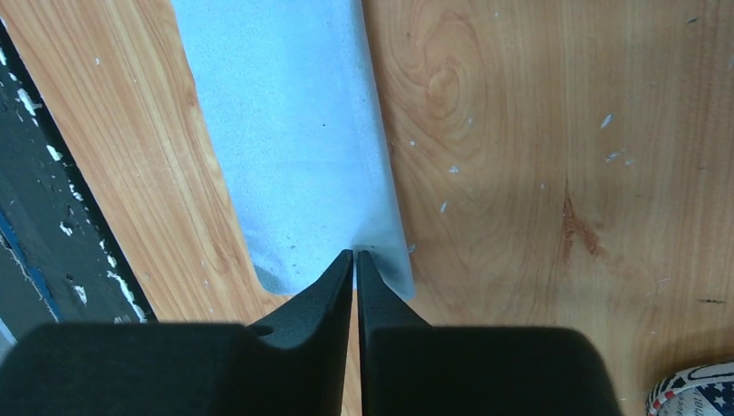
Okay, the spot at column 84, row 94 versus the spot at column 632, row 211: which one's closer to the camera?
The spot at column 632, row 211 is closer.
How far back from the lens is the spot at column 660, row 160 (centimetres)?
I'd estimate 11.0 centimetres.
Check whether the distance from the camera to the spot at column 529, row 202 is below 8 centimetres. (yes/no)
no
